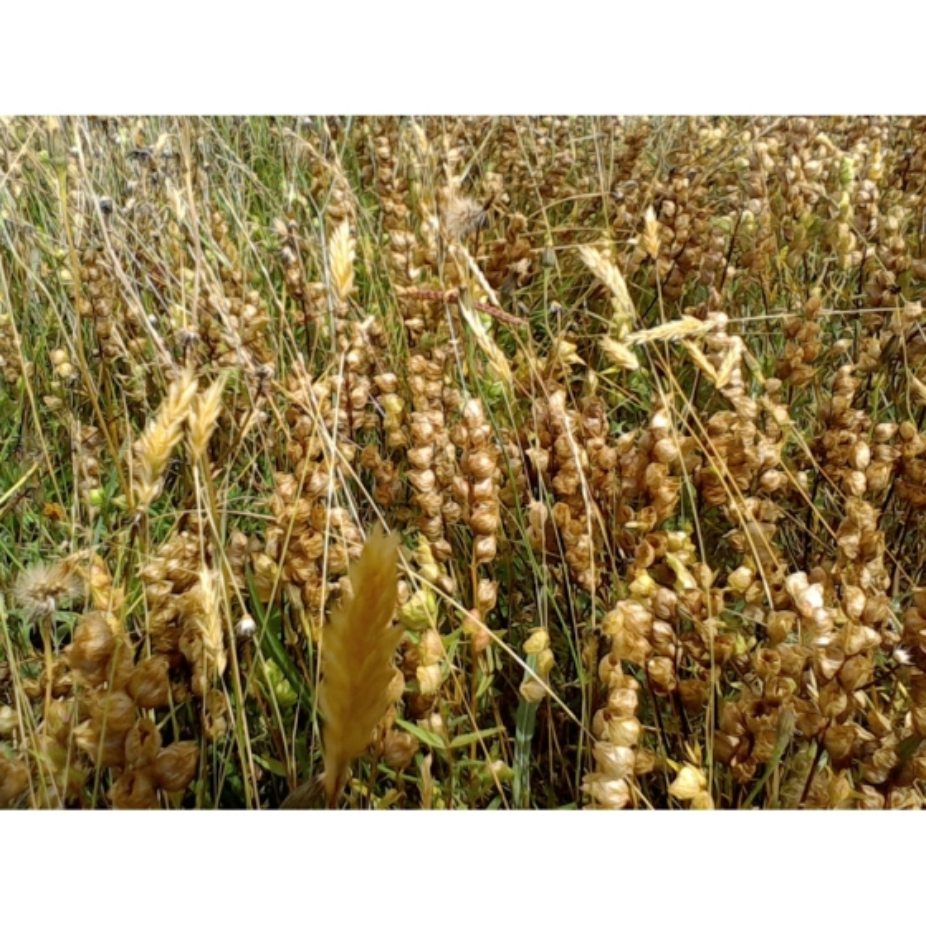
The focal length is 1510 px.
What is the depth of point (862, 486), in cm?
39.2
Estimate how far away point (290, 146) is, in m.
0.406
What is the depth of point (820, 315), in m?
0.416
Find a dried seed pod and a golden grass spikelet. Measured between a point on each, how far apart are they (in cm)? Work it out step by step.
Dried seed pod: at (91, 650), depth ≈ 32.3 cm
Golden grass spikelet: at (359, 658), depth ≈ 24.2 cm
Offset across the image ≈ 6.4 cm
Depth offset = 32.3 - 24.2 = 8.1 cm
Straight-line distance = √(offset across the image² + depth offset²) = √(6.4² + 8.1²) = 10.3 cm
